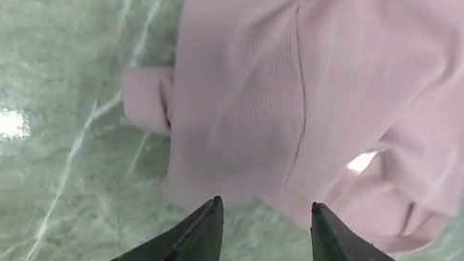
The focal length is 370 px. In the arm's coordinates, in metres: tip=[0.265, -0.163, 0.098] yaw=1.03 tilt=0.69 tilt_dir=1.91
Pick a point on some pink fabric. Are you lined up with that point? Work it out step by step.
Pink fabric: pixel (330, 49)
Going straight down, the gripper lands at: (210, 153)
Offset right in the picture ≈ 0.080 m
Offset up in the picture ≈ 0.055 m
Picture right, in the arm's axes = (cos(yaw), sin(yaw)) = (cos(1.03), sin(1.03)) = (0.515, 0.857)
Picture up, in the arm's axes = (-sin(yaw), cos(yaw)) = (-0.857, 0.515)
Move = offset right × picture right + offset up × picture up = 0.080 × (0.515, 0.857) + 0.055 × (-0.857, 0.515) = (-0.006, 0.097) m
New position = tip + move = (0.265, -0.163) + (-0.006, 0.097) = (0.259, -0.066) m
Distance to move = √((-0.006)² + 0.097²) = 0.097 m
Lined up (within 0.02 m)? 0.097 ≥ 0.02, so no
